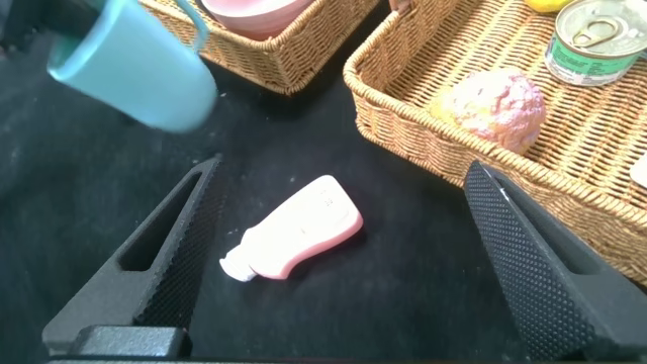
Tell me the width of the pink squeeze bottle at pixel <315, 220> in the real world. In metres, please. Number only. 0.046
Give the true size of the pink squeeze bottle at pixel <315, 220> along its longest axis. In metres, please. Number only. 0.110
